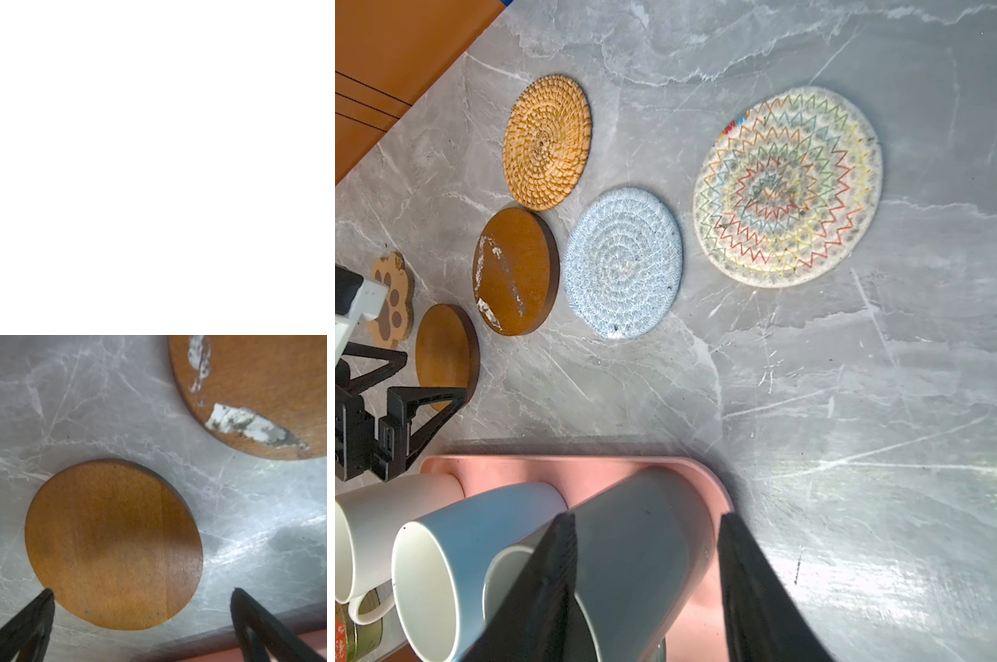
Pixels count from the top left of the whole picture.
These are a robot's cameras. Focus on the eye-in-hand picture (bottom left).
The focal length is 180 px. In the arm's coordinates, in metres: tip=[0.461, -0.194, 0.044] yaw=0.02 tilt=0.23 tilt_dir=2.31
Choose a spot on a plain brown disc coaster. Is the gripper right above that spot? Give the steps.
Plain brown disc coaster: pixel (111, 544)
Going straight down, the gripper lands at: (145, 579)
Gap right in the image ~ -0.019 m
Gap up in the image ~ 0.020 m
Image right, in the arm's axes = (cos(yaw), sin(yaw)) = (cos(0.02), sin(0.02)) = (1.000, 0.020)
Image up, in the arm's axes = (-sin(yaw), cos(yaw)) = (-0.020, 1.000)
Move = gap right * image right + gap up * image up = -0.019 * (1.000, 0.020) + 0.020 * (-0.020, 1.000) = (-0.019, 0.020) m
Goal = tip + move = (0.461, -0.194) + (-0.019, 0.020) = (0.442, -0.174) m
Distance to move = sqrt((-0.019)**2 + 0.020**2) = 0.028 m
Lined up (within 0.02 m)? 0.028 >= 0.02, so no
